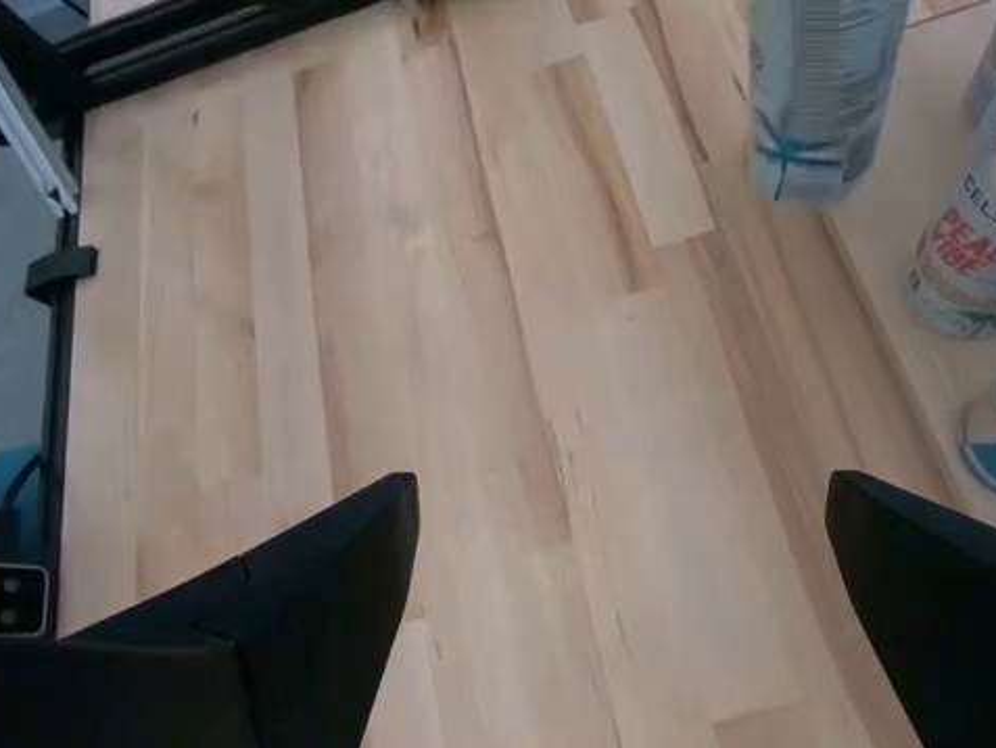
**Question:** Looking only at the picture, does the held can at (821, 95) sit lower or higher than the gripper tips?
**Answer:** The held can at (821, 95) is higher in the picture.

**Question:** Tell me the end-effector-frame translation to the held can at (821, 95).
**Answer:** It's 9.1 cm to the right, 6.7 cm up and 19.9 cm forward in the gripper's frame.

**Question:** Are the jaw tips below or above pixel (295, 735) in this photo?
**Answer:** The jaw tips appear above pixel (295, 735) in the photo.

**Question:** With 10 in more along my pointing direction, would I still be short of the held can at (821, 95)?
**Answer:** no

